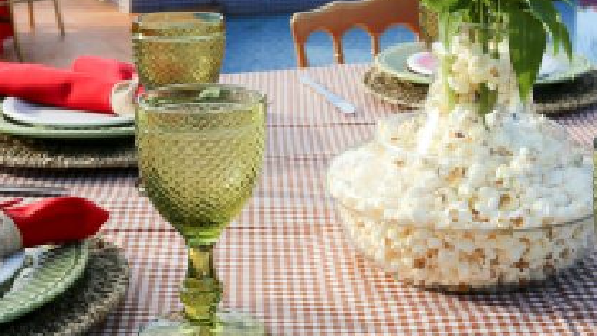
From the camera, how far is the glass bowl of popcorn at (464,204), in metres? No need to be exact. About 1.14 metres.
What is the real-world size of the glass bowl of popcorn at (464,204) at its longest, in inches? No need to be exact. About 8 inches.
